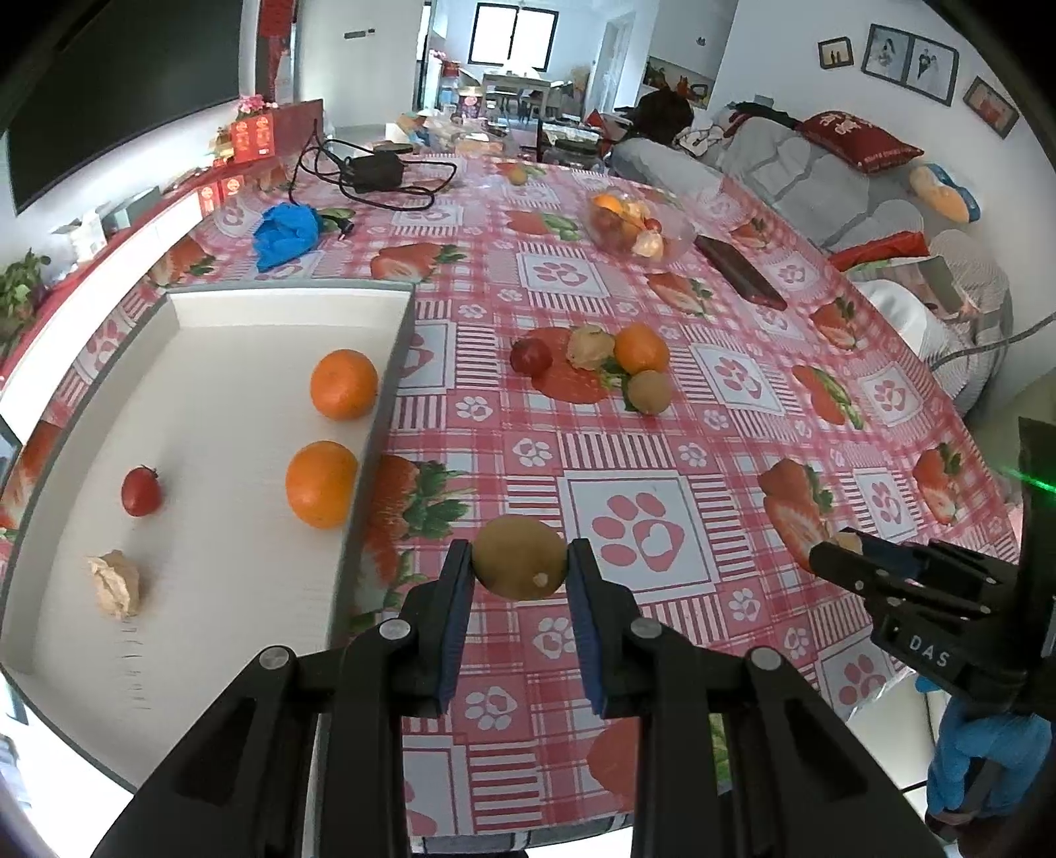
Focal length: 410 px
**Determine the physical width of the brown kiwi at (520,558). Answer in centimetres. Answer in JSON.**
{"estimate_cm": 2.7}

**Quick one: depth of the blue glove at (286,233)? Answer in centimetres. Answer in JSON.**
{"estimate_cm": 31.3}

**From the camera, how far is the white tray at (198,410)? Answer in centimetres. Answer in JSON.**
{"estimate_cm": 18.6}

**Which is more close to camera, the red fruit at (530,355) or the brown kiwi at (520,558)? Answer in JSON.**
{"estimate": "brown kiwi"}

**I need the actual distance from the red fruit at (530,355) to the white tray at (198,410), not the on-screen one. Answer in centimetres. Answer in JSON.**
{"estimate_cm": 20.4}

